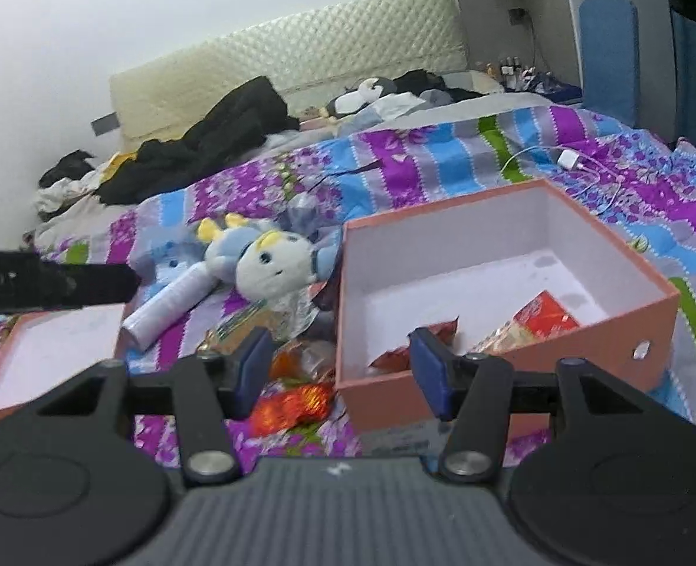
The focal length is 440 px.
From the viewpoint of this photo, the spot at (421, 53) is 77.1 inches away.
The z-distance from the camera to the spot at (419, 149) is 36.5 inches.
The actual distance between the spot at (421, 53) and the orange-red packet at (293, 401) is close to 78.5 inches.
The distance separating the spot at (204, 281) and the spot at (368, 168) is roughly 16.7 inches.
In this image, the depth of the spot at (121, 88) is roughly 74.8 inches.
